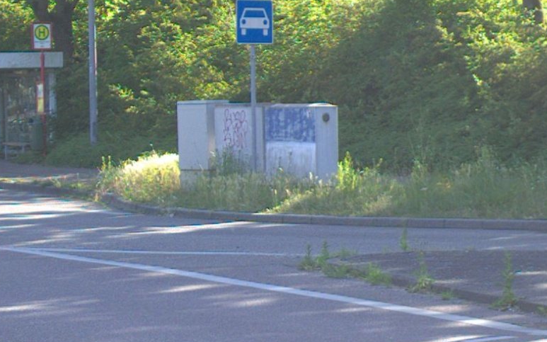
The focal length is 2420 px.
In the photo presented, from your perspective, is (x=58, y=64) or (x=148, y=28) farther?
(x=58, y=64)

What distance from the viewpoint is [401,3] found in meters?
43.0

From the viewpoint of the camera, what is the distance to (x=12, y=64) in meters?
59.3

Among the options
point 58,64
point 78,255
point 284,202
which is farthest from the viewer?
point 58,64

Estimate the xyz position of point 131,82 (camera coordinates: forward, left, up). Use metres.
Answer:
(52.92, 3.10, 1.92)

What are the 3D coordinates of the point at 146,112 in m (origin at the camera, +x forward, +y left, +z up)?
(50.45, 2.66, 1.21)

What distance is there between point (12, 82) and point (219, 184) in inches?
1059

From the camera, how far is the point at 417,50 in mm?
41482

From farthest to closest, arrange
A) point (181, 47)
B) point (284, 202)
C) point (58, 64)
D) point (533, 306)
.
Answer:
1. point (58, 64)
2. point (181, 47)
3. point (284, 202)
4. point (533, 306)

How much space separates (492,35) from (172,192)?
8.81 meters

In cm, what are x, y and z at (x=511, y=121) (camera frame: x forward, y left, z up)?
(3770, -370, 76)

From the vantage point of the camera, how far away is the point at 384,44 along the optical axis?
43.0m

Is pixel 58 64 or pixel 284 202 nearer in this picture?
pixel 284 202

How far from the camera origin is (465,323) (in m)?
16.4

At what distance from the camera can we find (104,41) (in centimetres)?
6137

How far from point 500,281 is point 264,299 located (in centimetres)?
203

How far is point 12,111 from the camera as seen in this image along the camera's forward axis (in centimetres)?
5927

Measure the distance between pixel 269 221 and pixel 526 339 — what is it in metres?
13.1

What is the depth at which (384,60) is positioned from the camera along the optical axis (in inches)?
1678

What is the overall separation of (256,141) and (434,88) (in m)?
7.97

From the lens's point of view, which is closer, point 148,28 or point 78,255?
point 78,255

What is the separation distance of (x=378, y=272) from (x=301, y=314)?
155 inches

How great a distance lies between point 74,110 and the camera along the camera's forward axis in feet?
181
